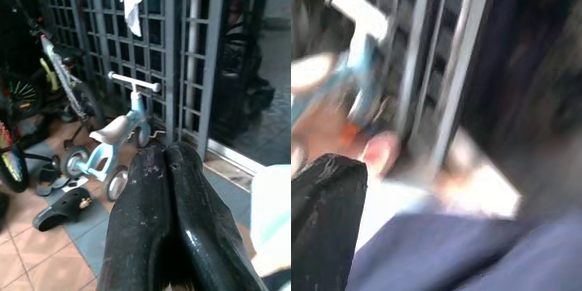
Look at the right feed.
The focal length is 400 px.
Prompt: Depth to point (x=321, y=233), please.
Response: 75 millimetres

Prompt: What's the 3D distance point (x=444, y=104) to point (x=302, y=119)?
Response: 393 millimetres

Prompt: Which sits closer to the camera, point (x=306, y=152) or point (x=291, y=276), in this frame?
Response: Point (x=291, y=276)

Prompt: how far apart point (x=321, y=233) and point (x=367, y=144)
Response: 1020 millimetres

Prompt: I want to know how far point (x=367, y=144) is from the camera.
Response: 1082 millimetres

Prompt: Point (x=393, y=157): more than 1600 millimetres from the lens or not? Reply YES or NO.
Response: NO

